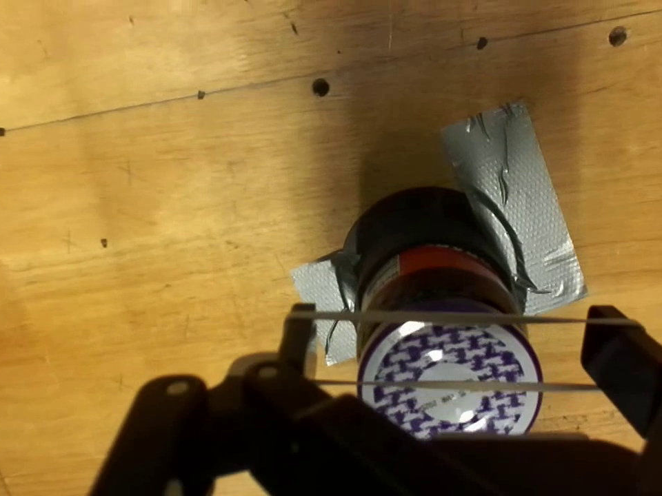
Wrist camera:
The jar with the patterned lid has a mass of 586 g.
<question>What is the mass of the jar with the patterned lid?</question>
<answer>586 g</answer>
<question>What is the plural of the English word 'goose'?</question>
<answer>Geese</answer>
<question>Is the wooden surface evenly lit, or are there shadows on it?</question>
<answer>There are soft shadows on it, including a darker patch near the taped object.</answer>
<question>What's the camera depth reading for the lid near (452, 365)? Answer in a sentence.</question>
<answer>Seen from the camera, the lid near (452, 365) lies at a depth of 17.7 cm.</answer>
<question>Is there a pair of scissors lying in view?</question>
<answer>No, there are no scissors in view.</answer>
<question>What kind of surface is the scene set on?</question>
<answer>It is a light brown wooden surface with dark holes and scratches.</answer>
